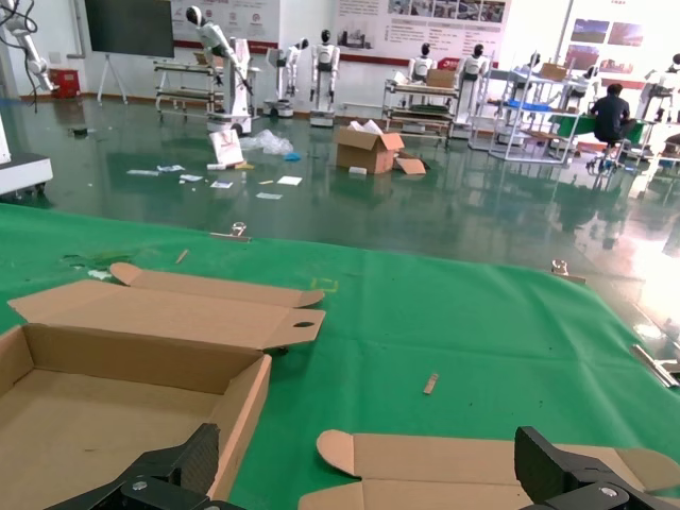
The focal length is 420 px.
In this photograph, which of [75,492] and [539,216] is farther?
[539,216]

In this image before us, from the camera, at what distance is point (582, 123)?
4.898m

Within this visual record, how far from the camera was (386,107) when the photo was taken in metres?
5.463

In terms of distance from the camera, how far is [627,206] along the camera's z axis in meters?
4.016

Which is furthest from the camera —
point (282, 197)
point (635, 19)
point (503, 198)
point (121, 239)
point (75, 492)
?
point (635, 19)

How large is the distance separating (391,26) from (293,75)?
1424mm

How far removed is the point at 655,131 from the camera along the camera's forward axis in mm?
4716

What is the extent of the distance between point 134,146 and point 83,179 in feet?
3.618

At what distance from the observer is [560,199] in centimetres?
406.1

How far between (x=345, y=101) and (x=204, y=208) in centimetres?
333.2

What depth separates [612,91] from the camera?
458.3 cm

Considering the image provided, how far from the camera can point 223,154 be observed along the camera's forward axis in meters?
3.906

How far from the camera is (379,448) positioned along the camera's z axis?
0.361 m

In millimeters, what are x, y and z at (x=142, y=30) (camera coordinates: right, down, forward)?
(-2608, -2979, 5387)

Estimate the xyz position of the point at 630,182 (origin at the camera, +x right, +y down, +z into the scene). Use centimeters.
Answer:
(332.2, -87.2, 474.5)

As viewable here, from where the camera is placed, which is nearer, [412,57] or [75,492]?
[75,492]

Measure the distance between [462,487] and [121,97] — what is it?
22.801ft

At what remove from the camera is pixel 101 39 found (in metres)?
5.450

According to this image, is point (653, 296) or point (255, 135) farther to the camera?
point (255, 135)

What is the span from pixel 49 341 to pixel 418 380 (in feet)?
1.223

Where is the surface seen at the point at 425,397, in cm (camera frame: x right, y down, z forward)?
(8.6, 14.4, 42.7)

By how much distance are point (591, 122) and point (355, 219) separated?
350.3 cm

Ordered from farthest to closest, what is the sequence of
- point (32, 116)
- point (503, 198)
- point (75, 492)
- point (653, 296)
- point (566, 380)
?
point (32, 116) > point (503, 198) > point (653, 296) > point (566, 380) > point (75, 492)
